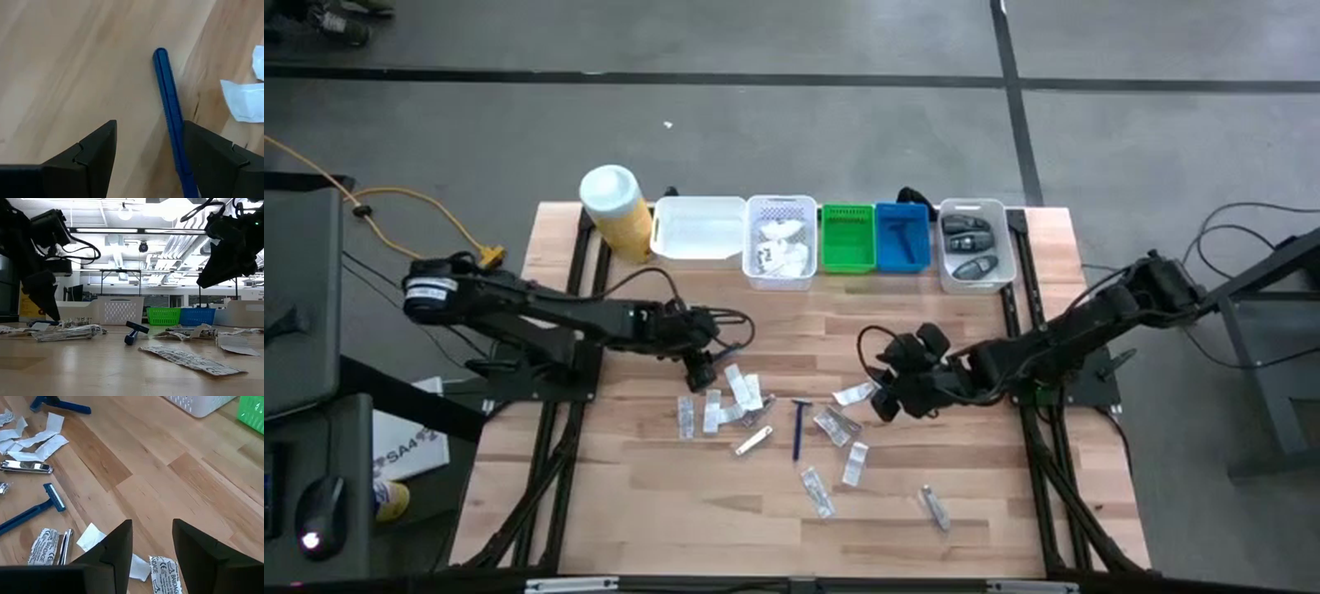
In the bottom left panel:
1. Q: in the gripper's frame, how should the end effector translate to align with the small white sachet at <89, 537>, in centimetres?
6.5cm to the left; 5.8cm down
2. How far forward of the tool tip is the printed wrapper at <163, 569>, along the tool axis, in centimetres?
4.2cm
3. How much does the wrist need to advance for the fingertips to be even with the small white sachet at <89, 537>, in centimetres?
7.3cm
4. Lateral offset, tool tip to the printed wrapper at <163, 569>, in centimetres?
1.4cm to the right
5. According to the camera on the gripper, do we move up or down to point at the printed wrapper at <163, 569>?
down
